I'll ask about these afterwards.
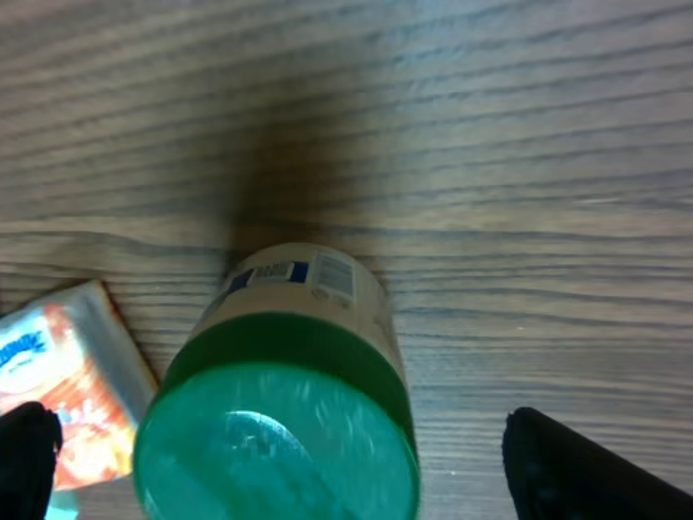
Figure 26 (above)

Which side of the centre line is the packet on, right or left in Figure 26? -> left
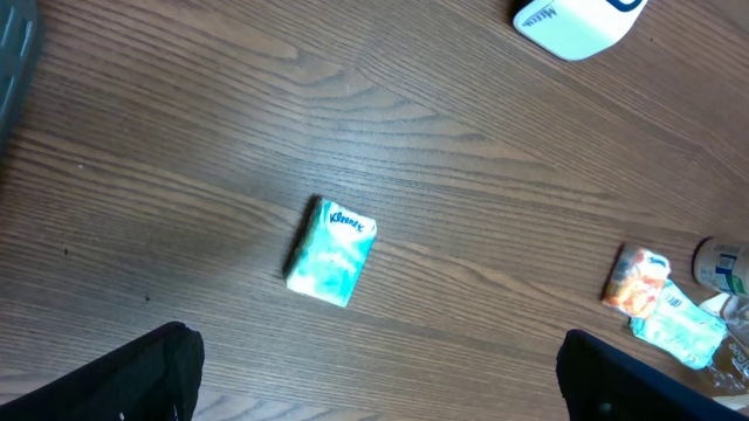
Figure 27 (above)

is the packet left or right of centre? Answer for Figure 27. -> right
